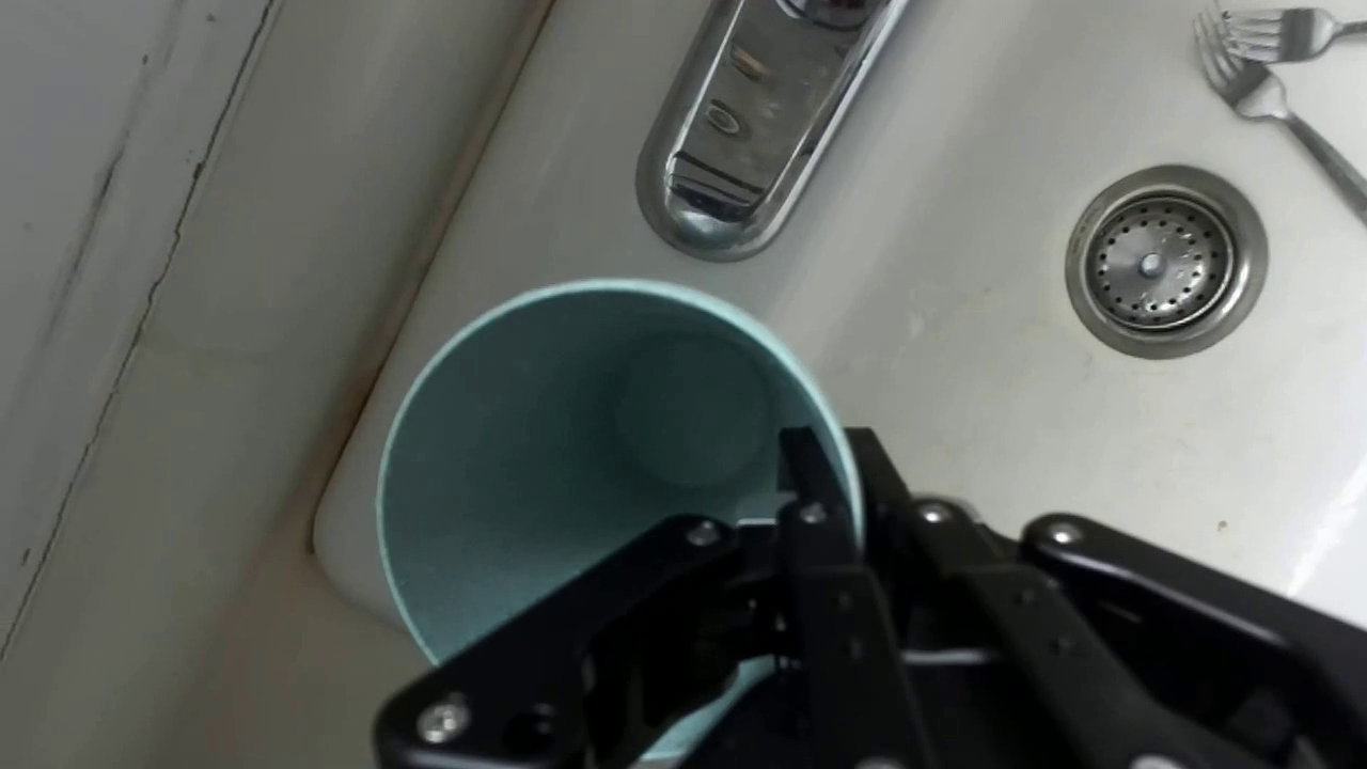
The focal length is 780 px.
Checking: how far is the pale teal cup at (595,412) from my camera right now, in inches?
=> 9.7 in or so.
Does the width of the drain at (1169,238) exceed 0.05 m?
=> yes
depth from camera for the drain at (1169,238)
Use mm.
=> The camera is 472 mm from the drain at (1169,238).
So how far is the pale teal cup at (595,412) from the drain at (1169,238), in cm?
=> Just about 40.2 cm.
